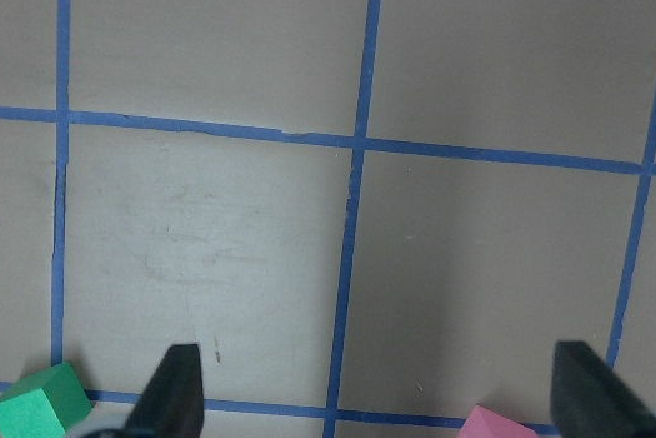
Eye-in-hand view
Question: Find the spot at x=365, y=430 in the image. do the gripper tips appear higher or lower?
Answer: Higher.

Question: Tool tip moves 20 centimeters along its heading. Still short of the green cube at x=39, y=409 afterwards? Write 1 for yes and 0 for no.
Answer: 1

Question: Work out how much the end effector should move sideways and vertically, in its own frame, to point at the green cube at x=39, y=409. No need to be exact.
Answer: 24 centimeters left; 17 centimeters down.

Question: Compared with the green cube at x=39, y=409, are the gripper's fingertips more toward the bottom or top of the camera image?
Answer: Top.

